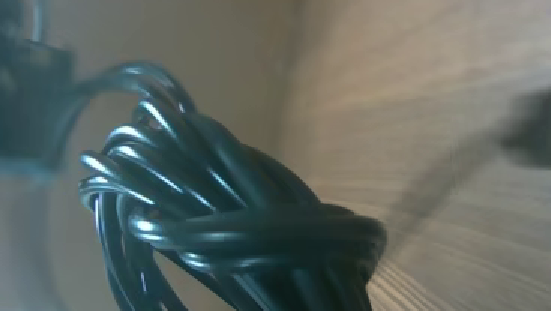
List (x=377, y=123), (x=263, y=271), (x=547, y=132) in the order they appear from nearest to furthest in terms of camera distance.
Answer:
(x=263, y=271) → (x=547, y=132) → (x=377, y=123)

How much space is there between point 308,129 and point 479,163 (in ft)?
1.385

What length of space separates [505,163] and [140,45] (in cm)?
76.4

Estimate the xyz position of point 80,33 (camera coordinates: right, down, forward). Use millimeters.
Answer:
(-319, -201, 875)

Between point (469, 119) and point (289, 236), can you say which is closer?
point (289, 236)

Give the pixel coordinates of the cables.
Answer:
[234,238]

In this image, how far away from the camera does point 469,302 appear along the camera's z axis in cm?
23.4

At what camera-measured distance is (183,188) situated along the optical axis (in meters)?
0.099

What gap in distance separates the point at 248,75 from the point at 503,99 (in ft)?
2.291

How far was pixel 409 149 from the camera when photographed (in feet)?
1.096

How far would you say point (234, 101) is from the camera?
2.952ft

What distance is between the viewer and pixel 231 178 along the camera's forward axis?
0.312ft

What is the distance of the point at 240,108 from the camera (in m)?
0.901

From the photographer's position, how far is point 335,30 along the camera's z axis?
23.47 inches

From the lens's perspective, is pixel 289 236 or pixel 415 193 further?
pixel 415 193

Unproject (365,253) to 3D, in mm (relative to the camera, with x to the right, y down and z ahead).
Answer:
(16, 17, 84)

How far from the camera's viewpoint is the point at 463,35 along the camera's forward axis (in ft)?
0.933

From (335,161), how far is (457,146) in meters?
0.241
